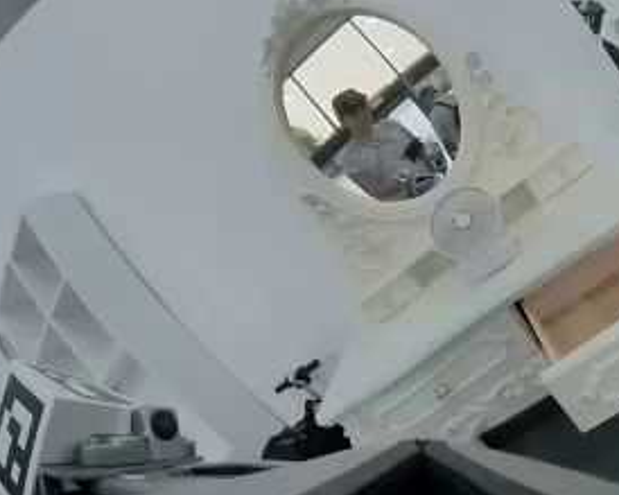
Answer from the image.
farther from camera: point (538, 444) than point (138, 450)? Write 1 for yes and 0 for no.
1
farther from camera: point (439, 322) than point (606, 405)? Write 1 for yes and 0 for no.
1
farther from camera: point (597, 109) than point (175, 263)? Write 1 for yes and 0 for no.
0
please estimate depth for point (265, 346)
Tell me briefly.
Roughly 113 cm.
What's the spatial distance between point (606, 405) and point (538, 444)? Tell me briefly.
Estimated: 84 cm.
